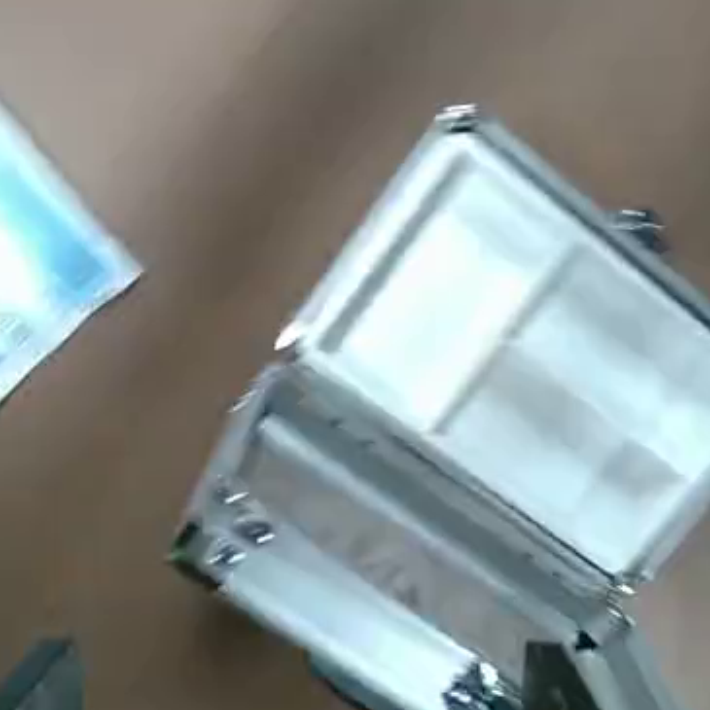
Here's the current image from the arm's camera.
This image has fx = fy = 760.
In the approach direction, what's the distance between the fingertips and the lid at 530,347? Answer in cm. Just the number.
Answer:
29.6
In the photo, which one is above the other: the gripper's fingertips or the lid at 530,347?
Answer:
the lid at 530,347
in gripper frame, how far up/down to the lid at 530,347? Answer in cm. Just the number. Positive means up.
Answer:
4.9
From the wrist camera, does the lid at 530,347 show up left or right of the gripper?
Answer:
right
